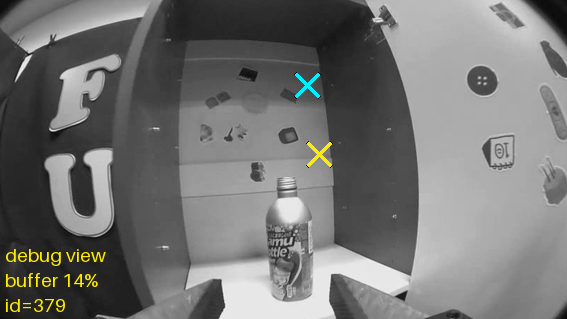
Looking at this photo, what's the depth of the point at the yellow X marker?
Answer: 559 mm.
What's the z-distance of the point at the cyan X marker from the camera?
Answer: It's 576 mm away.
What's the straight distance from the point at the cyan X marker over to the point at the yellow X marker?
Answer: Estimated: 214 mm.
